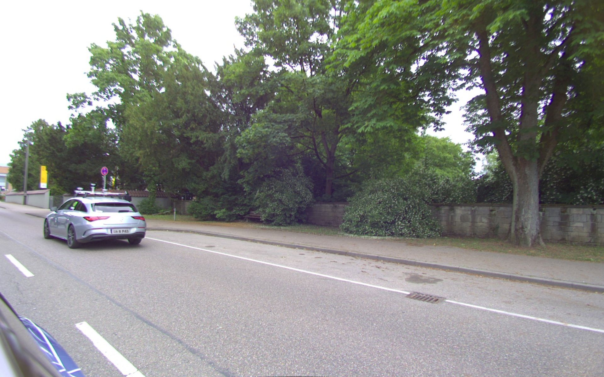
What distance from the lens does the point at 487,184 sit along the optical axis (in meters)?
13.4

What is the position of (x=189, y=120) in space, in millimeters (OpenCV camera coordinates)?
(-6412, -3887, 18713)

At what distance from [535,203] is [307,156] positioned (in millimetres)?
12554

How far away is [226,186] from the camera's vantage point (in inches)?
753

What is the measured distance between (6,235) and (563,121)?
63.6ft

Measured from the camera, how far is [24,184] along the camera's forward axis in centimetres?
4911

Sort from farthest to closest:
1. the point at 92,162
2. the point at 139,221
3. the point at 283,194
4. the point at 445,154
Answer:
the point at 445,154, the point at 92,162, the point at 283,194, the point at 139,221

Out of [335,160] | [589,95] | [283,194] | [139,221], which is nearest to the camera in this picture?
[139,221]

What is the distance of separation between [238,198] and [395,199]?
986 centimetres

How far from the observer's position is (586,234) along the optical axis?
10404 millimetres

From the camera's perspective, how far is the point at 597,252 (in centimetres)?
898

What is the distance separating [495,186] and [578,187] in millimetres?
2607

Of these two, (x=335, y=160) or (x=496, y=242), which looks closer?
(x=496, y=242)

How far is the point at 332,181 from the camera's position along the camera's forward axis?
60.1ft

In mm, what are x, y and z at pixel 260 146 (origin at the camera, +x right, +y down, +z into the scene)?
(-1620, -1755, 13804)

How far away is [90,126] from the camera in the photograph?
74.1ft

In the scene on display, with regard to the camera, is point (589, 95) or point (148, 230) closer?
point (148, 230)

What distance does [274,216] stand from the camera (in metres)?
16.3

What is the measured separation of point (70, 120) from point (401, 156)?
24.0 meters

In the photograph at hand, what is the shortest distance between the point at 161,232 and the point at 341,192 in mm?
10710

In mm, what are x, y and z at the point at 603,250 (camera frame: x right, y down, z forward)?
(8990, 1801, 9227)

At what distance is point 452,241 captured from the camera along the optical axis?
1130 cm

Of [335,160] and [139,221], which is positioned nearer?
[139,221]
